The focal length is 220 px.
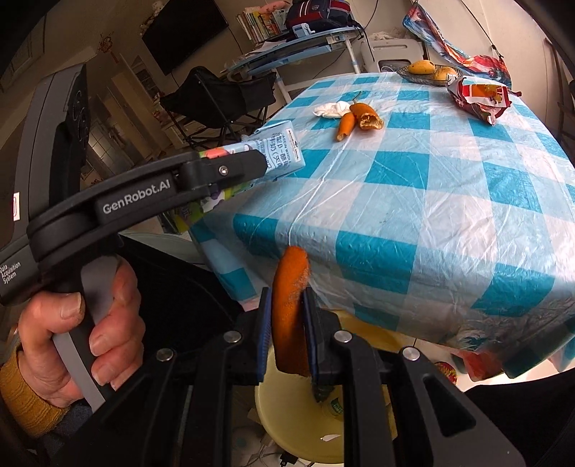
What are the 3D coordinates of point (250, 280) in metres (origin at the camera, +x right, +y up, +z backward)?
(-0.055, -0.059, -0.325)

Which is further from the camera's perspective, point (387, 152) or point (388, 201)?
point (387, 152)

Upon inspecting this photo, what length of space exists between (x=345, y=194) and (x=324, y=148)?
0.092 m

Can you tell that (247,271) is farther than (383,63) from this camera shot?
No

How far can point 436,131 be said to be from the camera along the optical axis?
184 mm

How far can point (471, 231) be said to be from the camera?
0.106 meters

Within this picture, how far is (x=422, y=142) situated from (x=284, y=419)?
40.3 cm

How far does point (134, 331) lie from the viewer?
0.098 m

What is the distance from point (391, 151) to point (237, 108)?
3.394 feet

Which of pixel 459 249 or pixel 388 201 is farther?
pixel 388 201

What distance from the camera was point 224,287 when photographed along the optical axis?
1.094 feet

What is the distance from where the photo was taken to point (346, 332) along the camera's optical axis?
7.9 cm

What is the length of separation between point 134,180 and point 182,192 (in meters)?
0.019

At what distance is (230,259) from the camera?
11.95 inches

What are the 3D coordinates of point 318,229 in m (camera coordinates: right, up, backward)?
(0.023, 0.009, -0.161)

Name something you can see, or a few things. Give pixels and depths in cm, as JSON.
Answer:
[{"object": "yellow bin", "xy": [298, 420], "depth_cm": 27.9}]

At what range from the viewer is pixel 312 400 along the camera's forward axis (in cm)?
38.9

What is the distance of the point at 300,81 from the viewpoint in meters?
1.366
